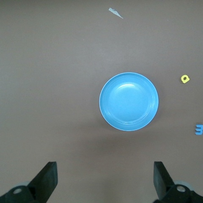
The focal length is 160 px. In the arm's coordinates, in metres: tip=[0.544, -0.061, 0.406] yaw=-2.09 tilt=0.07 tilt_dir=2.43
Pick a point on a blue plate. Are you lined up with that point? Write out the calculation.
Blue plate: pixel (128, 101)
Spot straight below the gripper: (114, 103)
Gap right in the image ~ 0.047 m
Gap up in the image ~ 0.004 m
Image right, in the arm's axes = (cos(yaw), sin(yaw)) = (cos(-2.09), sin(-2.09)) = (-0.496, -0.868)
Image up, in the arm's axes = (-sin(yaw), cos(yaw)) = (0.868, -0.496)
Move = gap right * image right + gap up * image up = 0.047 * (-0.496, -0.868) + 0.004 * (0.868, -0.496) = (-0.020, -0.043) m
New position = tip + move = (0.544, -0.061) + (-0.020, -0.043) = (0.524, -0.104) m
Length of the move = sqrt((-0.020)**2 + (-0.043)**2) = 0.047 m
Lined up (within 0.02 m)? 0.047 >= 0.02, so no
